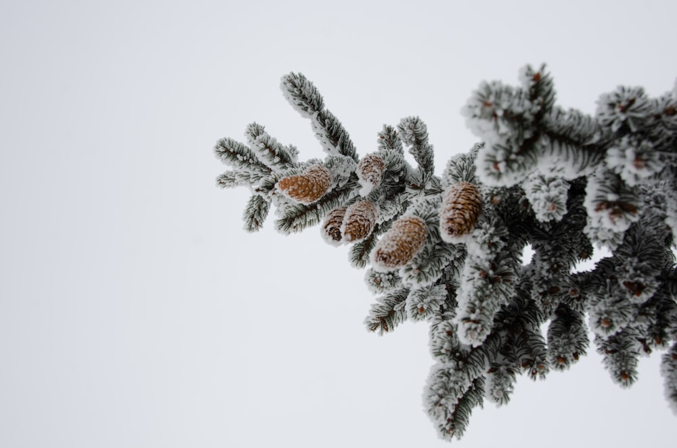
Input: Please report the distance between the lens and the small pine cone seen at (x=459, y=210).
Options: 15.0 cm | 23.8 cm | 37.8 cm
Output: 37.8 cm
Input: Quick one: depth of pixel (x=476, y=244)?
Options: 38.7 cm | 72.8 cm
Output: 38.7 cm
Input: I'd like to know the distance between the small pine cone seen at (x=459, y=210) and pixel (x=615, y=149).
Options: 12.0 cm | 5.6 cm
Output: 12.0 cm
